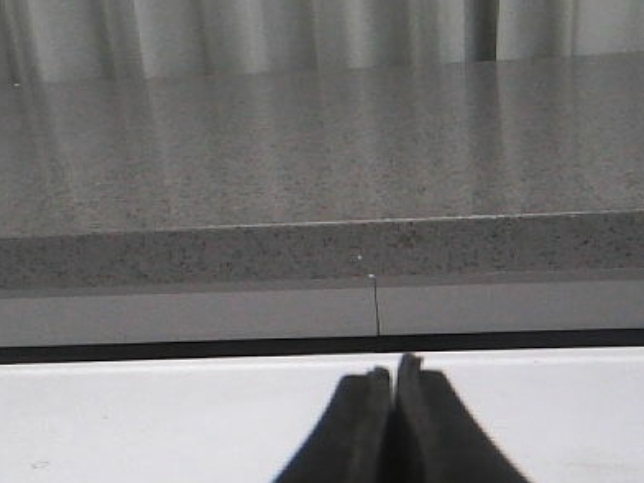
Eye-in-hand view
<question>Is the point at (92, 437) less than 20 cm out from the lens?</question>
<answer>No.</answer>
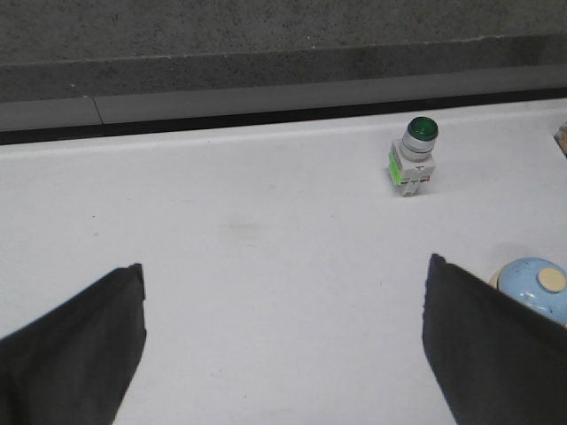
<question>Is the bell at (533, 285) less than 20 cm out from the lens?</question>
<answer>No.</answer>
